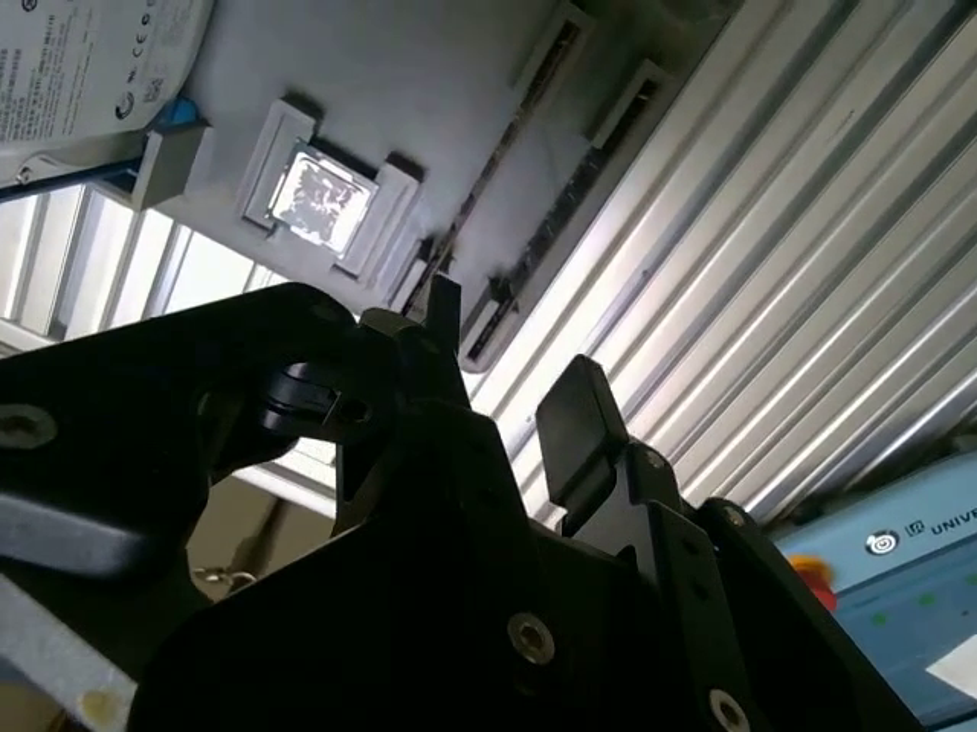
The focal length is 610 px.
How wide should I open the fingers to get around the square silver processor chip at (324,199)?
Approx. 3.6 centimetres
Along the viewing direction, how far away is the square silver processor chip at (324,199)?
Approx. 25.1 centimetres
